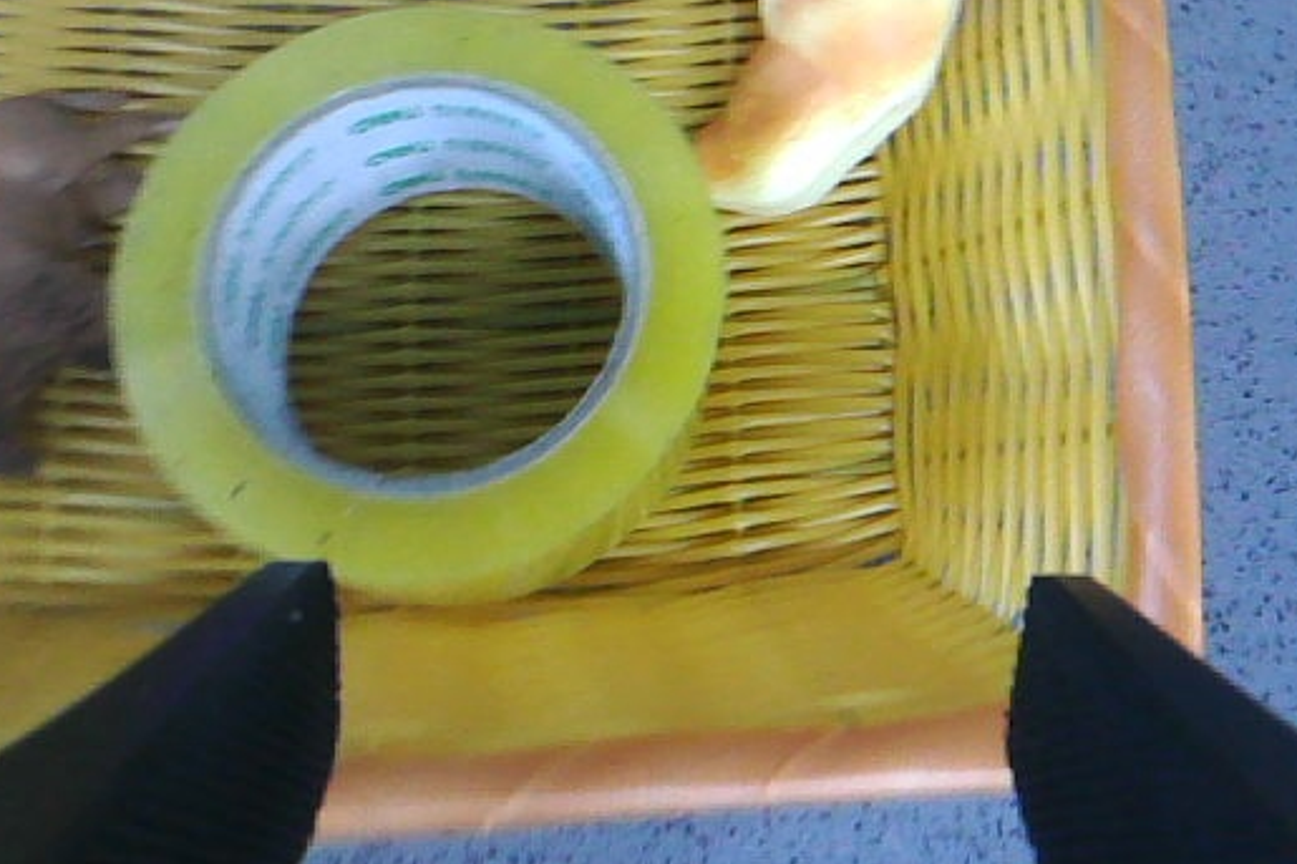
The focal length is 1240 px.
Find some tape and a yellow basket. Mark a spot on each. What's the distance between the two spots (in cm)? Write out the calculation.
Tape: pixel (379, 112), depth ≈ 24.2 cm
Yellow basket: pixel (950, 406), depth ≈ 25.7 cm
Offset across the image ≈ 12.9 cm
Depth offset = 25.7 - 24.2 = 1.5 cm
Distance = √(offset across the image² + depth offset²) = √(12.9² + 1.5²) = 13.0 cm
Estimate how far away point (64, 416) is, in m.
0.255
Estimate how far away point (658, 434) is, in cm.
21.9
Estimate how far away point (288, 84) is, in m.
0.238
